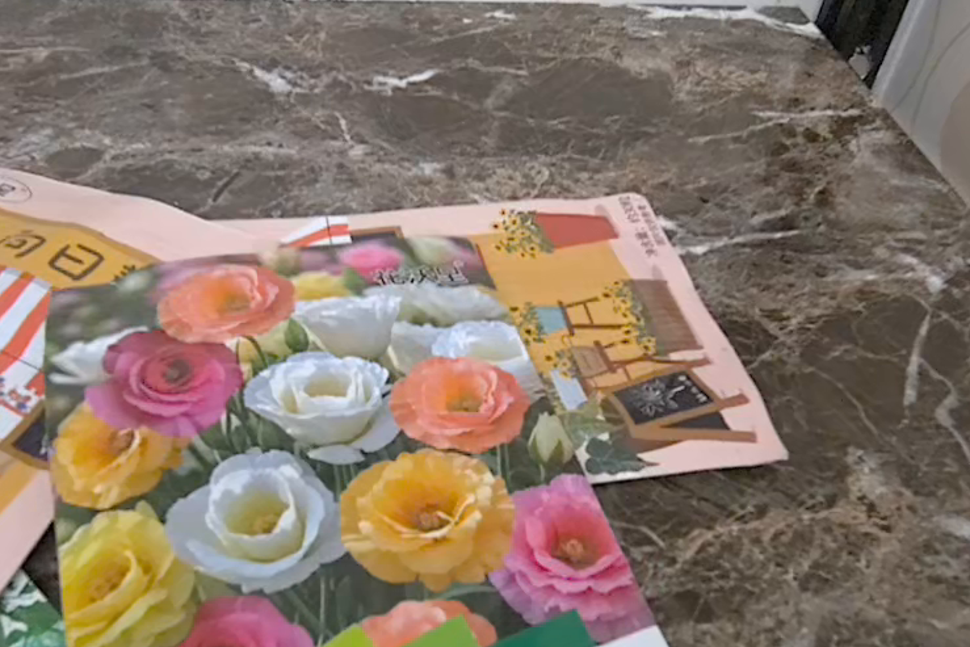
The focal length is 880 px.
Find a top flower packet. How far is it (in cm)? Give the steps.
Position in the image: (310, 445)
Edge pixels: (59, 555), (550, 396)
Size in pixels = sqrt((550 - 59)^2 + (555 - 396)^2) = 516 px
Actual size ≈ 11.9 cm
Depth = focal length * actual size / size in pixels = 880 * 11.9 / 516 = 20.3 cm
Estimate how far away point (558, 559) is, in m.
0.198
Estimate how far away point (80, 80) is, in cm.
31.2
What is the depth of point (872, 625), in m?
0.204
